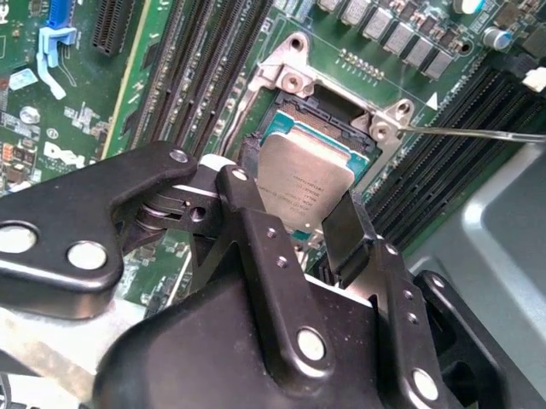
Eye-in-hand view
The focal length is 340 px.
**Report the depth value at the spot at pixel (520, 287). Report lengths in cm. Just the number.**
14.1

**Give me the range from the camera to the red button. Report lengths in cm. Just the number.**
Not visible

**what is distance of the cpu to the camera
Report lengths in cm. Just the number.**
14.6

